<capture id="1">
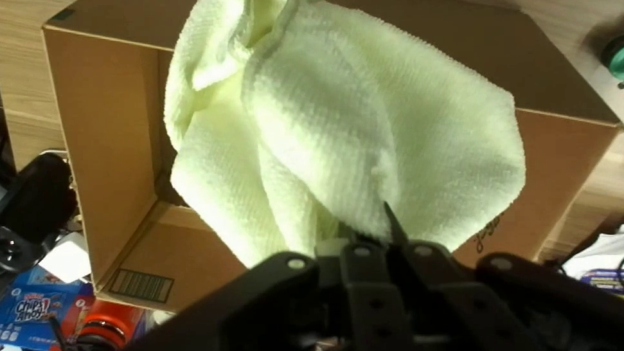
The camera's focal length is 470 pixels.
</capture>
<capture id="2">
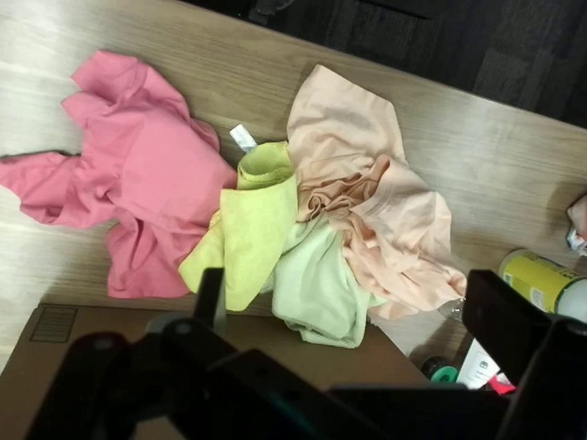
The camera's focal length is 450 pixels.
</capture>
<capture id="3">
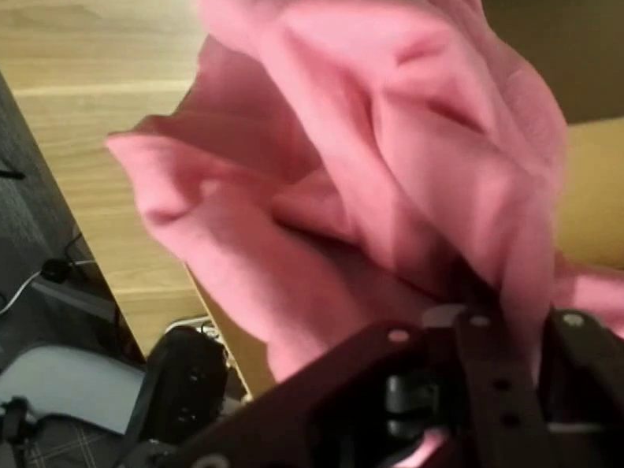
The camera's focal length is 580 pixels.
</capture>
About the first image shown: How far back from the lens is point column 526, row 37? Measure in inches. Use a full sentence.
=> The distance from the camera to point column 526, row 37 is 20.3 inches.
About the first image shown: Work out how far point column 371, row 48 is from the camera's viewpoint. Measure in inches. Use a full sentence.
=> Point column 371, row 48 sits 7.0 inches from the camera.
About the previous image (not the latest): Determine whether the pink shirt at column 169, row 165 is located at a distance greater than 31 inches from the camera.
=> no
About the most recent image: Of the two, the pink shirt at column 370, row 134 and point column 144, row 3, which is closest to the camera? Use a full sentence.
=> Between the pink shirt at column 370, row 134 and point column 144, row 3, the one more in the foreground is the pink shirt at column 370, row 134.
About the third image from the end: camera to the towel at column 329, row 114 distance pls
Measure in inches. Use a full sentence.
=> The towel at column 329, row 114 appears at a camera distance of 6.2 inches.
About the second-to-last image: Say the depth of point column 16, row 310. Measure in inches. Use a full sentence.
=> From where the picture was taken, point column 16, row 310 is about 20.6 inches away.
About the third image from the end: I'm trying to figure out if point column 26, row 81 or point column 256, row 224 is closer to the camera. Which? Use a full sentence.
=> In the comparison between point column 26, row 81 and point column 256, row 224, the closer to the camera is point column 256, row 224.
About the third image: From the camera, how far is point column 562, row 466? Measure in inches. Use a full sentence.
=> The distance from the camera to point column 562, row 466 is 3.3 inches.
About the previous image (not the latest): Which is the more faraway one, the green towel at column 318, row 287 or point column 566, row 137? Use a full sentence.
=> Of the green towel at column 318, row 287 and point column 566, row 137, the more remote from the camera is point column 566, row 137.
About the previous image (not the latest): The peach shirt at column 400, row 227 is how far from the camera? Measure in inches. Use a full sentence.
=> From the look of it, the peach shirt at column 400, row 227 is 21.5 inches from the camera.
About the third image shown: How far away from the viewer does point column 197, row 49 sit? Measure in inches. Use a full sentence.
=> The depth of point column 197, row 49 is 22.4 inches.
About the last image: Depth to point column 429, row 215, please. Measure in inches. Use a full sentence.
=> In camera coordinates, point column 429, row 215 has a depth of 5.6 inches.
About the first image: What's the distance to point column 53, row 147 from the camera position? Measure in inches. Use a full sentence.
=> From the look of it, point column 53, row 147 is 30.6 inches from the camera.
